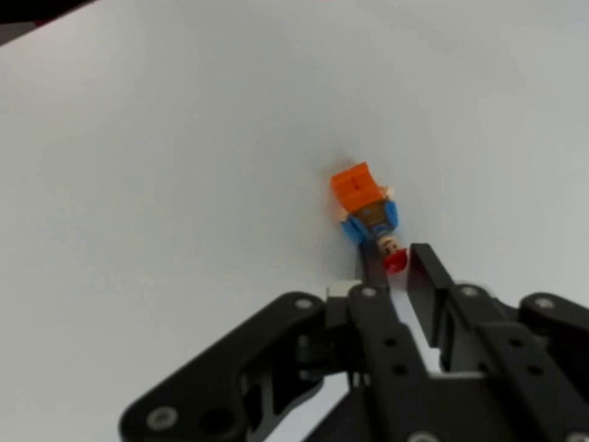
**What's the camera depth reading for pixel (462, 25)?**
7.8 in

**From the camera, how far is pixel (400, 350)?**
3.7 in

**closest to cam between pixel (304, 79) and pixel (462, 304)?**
pixel (462, 304)

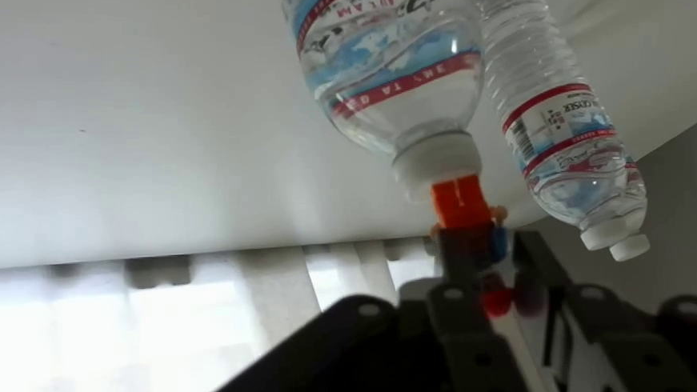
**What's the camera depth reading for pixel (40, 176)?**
18.8 in

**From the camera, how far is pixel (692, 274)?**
40.6 in

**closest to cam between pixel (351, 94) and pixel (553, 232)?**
pixel (351, 94)

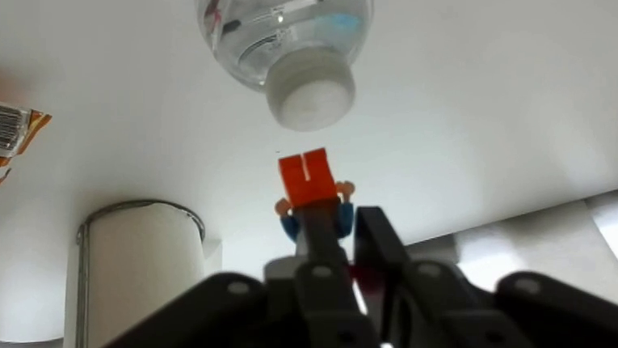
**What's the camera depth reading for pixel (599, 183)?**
27.5 in

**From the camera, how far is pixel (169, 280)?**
20.1 in

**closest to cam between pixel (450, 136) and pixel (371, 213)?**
pixel (371, 213)

